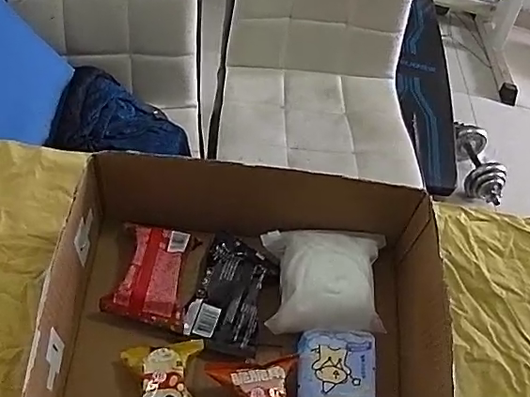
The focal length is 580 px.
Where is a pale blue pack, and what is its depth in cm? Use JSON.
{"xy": [337, 380], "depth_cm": 49.5}
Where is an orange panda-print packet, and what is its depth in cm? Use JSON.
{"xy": [257, 392], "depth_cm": 46.8}
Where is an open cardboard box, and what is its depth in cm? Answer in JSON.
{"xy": [427, 324], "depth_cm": 49.4}
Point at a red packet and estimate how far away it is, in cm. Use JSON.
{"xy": [149, 276], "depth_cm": 53.1}
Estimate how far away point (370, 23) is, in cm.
114.5
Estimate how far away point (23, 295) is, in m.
0.556
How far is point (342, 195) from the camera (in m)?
0.544
